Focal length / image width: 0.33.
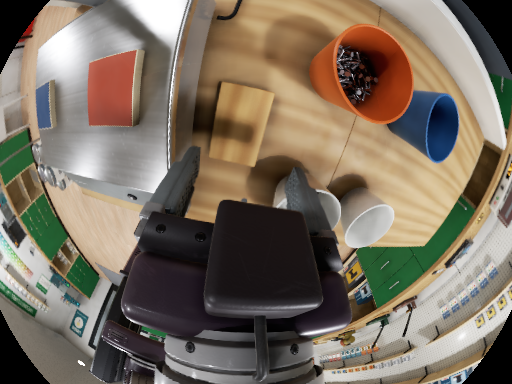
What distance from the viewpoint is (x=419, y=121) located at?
126 millimetres

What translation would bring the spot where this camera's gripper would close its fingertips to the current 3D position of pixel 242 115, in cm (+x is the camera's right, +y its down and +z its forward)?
(-0.8, -7.8, 4.9)

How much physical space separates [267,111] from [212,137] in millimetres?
83

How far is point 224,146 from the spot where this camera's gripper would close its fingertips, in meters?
0.091

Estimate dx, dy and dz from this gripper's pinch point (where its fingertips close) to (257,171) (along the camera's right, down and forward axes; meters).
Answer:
(0.012, -0.011, 0.111)

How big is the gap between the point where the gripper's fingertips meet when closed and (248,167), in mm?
108

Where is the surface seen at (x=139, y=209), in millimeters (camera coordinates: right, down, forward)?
(-262, 39, 319)

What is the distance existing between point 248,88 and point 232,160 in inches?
4.09

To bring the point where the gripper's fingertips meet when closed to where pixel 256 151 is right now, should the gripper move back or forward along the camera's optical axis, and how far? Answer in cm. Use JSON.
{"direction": "forward", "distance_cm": 7.7}

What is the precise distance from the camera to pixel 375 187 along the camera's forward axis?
278 mm

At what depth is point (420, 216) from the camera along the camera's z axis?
32.7cm

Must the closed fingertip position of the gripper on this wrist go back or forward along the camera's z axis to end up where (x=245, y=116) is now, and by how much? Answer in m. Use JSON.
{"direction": "forward", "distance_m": 0.050}

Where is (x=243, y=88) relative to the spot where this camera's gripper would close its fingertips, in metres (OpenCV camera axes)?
(-0.006, -0.108, 0.029)

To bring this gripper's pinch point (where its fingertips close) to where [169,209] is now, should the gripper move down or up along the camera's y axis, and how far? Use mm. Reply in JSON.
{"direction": "down", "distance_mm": 31}

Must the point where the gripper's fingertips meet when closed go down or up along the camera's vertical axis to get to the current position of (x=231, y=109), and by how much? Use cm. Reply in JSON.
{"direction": "up", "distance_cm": 8.5}

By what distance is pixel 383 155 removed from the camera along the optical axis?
0.791 feet

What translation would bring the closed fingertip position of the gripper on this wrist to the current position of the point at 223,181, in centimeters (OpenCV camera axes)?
(-4.4, 0.4, 12.1)

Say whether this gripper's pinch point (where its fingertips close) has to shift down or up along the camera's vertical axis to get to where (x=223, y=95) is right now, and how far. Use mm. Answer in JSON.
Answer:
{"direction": "up", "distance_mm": 102}

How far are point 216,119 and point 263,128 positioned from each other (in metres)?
0.064

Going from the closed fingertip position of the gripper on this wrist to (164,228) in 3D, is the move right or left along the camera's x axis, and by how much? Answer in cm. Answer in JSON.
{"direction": "left", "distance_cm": 2.9}
